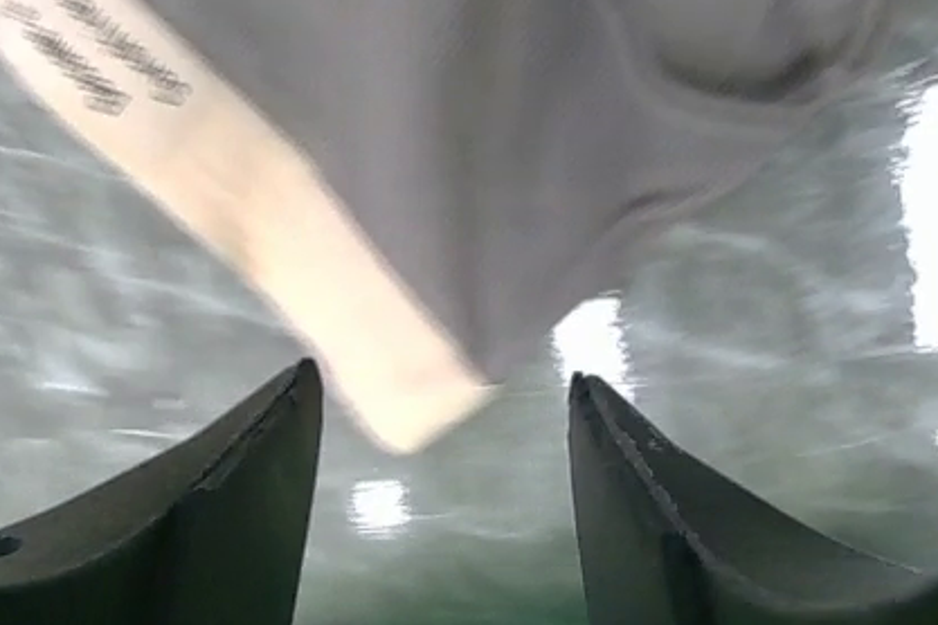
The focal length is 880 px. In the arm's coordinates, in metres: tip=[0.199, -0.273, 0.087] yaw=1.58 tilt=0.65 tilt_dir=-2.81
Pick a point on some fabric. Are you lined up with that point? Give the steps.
Fabric: at (428, 19)
Spot straight below the gripper: (532, 275)
Error right in the image ≈ -0.026 m
Error up in the image ≈ 0.062 m
Image right, in the arm's axes = (cos(yaw), sin(yaw)) = (cos(1.58), sin(1.58)) = (-0.009, 1.000)
Image up, in the arm's axes = (-sin(yaw), cos(yaw)) = (-1.000, -0.009)
Move = error right × image right + error up × image up = -0.026 × (-0.009, 1.000) + 0.062 × (-1.000, -0.009) = (-0.062, -0.027) m
New position = tip + move = (0.199, -0.273) + (-0.062, -0.027) = (0.137, -0.300) m
Length of the move = √((-0.062)² + (-0.027)²) = 0.068 m
Lined up (within 0.02 m)? 0.068 ≥ 0.02, so no
